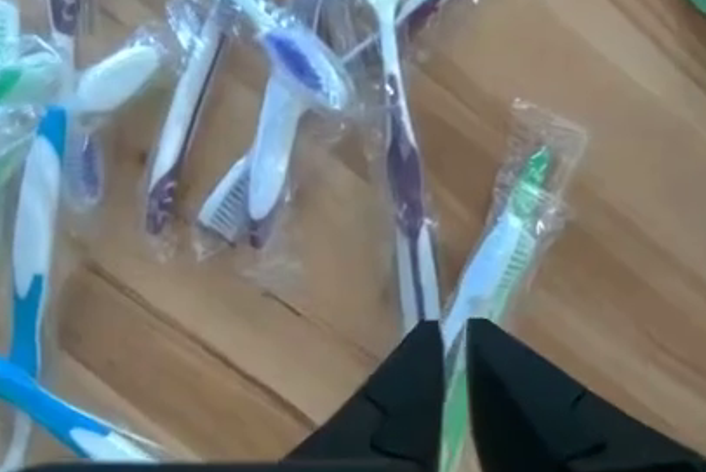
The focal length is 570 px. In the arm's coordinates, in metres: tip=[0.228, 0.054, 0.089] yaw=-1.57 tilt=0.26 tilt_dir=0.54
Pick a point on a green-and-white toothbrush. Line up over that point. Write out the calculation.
Green-and-white toothbrush: pixel (503, 260)
Spot straight below the gripper: (474, 259)
Gap right in the picture ~ 0.011 m
Gap up in the picture ~ 0.000 m
Picture right, in the arm's axes = (cos(yaw), sin(yaw)) = (cos(-1.57), sin(-1.57)) = (0.001, -1.000)
Picture up, in the arm's axes = (-sin(yaw), cos(yaw)) = (1.000, 0.001)
Move = gap right * picture right + gap up * picture up = 0.011 * (0.001, -1.000) + 0.000 * (1.000, 0.001) = (0.000, -0.011) m
Target = tip + move = (0.228, 0.054) + (0.000, -0.011) = (0.228, 0.043) m
Length of the move = sqrt(0.000**2 + (-0.011)**2) = 0.011 m
Lined up already (within 0.02 m)? 0.011 < 0.02, so yes
